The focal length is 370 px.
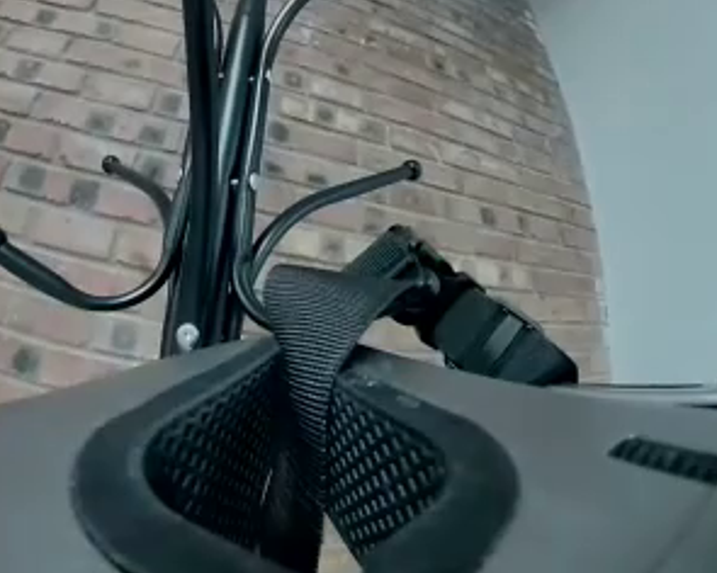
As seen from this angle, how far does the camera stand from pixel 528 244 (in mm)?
796

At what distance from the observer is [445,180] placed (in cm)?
70.7

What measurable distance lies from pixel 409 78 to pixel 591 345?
744mm

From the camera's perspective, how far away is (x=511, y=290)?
0.749 m

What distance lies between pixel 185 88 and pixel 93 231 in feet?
0.897

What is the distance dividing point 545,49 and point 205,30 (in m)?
1.356

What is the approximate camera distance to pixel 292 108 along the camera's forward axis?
567 mm

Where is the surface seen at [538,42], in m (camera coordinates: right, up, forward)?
(0.655, 0.763, 1.031)

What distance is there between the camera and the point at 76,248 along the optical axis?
396mm

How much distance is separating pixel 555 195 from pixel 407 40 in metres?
0.528

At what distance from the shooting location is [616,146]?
0.897 m

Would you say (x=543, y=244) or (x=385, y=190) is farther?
(x=543, y=244)

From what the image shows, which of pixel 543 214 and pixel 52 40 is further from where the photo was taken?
pixel 543 214

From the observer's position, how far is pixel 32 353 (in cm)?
36.5

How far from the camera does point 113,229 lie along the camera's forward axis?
0.421 m

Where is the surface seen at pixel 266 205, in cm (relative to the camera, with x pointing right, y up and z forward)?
(-13.7, 11.8, 52.8)

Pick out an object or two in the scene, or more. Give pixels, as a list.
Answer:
- strap [305, 333]
- rack [195, 78]

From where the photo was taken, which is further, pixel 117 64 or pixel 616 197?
pixel 616 197
